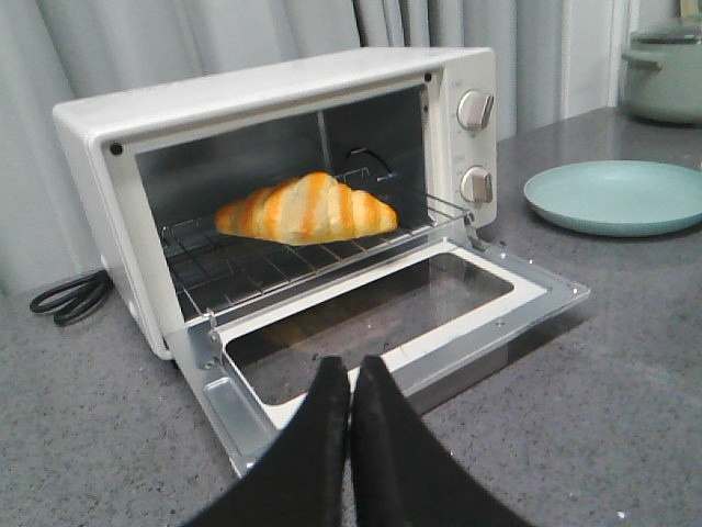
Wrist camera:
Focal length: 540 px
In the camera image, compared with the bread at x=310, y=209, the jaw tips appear lower.
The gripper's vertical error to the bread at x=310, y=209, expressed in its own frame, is 53 millimetres down.
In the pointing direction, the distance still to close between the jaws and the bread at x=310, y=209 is 309 millimetres.
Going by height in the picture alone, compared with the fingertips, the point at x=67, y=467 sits lower.
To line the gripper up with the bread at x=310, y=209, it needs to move 27 millimetres left.
